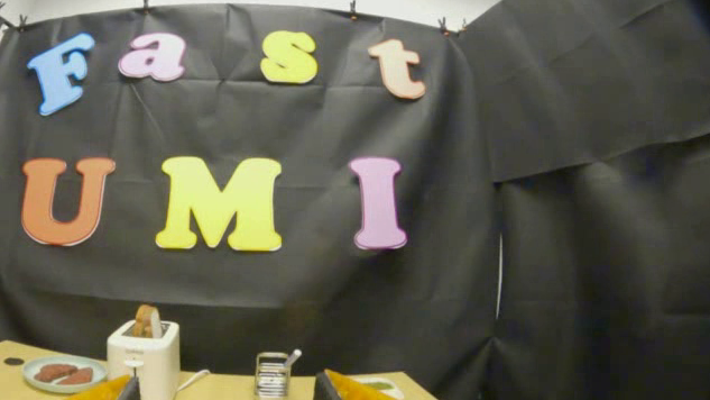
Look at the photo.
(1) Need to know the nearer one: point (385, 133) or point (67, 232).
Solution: point (67, 232)
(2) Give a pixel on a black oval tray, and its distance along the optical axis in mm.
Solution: no black oval tray in view
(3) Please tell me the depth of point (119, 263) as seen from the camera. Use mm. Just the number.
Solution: 822
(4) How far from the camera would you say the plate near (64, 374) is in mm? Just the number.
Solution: 518
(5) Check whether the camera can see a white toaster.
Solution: yes
